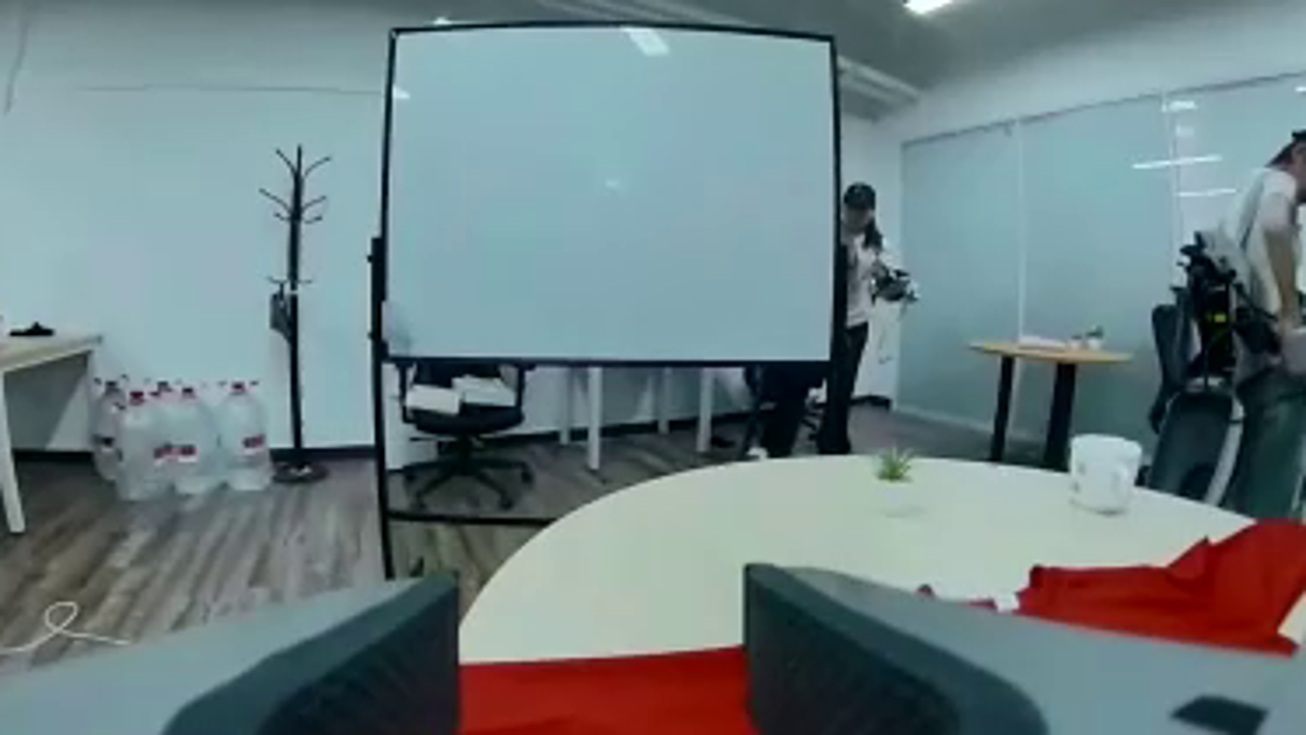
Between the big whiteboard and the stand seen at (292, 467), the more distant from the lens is the stand.
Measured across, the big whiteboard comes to 1.17 m.
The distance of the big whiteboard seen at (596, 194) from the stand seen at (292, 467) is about 2.35 m.
